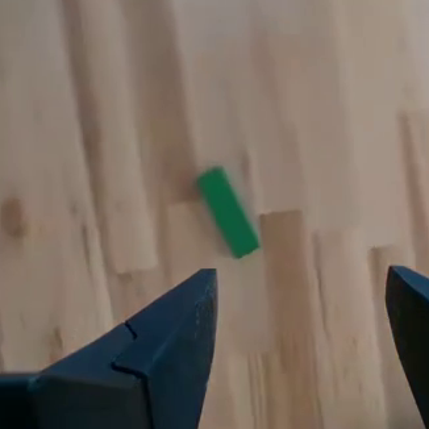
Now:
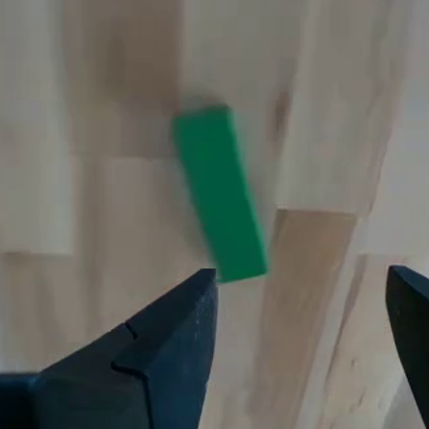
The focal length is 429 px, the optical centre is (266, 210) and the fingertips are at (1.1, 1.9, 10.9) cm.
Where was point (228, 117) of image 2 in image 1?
[223, 171]
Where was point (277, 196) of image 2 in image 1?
[256, 208]
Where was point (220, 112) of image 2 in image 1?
[218, 169]
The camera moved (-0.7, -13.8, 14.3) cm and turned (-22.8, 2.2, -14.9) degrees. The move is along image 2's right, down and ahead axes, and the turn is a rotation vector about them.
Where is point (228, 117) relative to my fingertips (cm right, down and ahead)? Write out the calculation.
In image 1: (223, 171)
Lens distortion: small
Without the rotation = (223, 171) rotated by (22.8, -2.2, 14.9) degrees = (237, -31)
Disparity in y = -31 - 117 = -148 px
Pixels from centre = -31 - 210 = -241 px
Depth = (focal length * move down - pixels from centre * move ahead) / disparity = (429 * (-13.8) - (-241) * 14.3) / (-148) = (-5920.2 - (-3446.3)) / (-148) = -2473.9 / (-148) = 16.7 cm
Right of the camera = (x - centre x) * depth / focal length = (228 - 266) * 16.7 / 429 = -1.5 cm
Down from the camera = (y - centre y) * depth / focal length = (117 - 210) * 16.7 / 429 = -3.6 cm
From the fingertips = (right, down, depth) - fingertips = (-1.5, -3.6, 16.7) - (1.1, 1.9, 10.9) = (-2.6, -5.5, 5.8) cm
Would closing now pinch that exact spot? no
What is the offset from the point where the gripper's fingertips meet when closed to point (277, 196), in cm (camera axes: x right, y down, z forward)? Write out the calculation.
In image 1: (256, 208)
Lens distortion: small
Without the rotation = (256, 208) rotated by (22.8, -2.2, 14.9) degrees = (262, 24)
Disparity in y = 24 - 196 = -172 px
Pixels from centre = 24 - 210 = -186 px
Depth = (focal length * move down - pixels from centre * move ahead) / disparity = (429 * (-13.8) - (-186) * 14.3) / (-172) = (-5920.2 - (-2659.8)) / (-172) = -3260.4 / (-172) = 19.0 cm
Right of the camera = (x - centre x) * depth / focal length = (277 - 266) * 19.0 / 429 = 0.5 cm
Down from the camera = (y - centre y) * depth / focal length = (196 - 210) * 19.0 / 429 = -0.6 cm
From the fingertips = (right, down, depth) - fingertips = (0.5, -0.6, 19.0) - (1.1, 1.9, 10.9) = (-0.6, -2.5, 8.1) cm
Would closing now pinch that exact spot? no
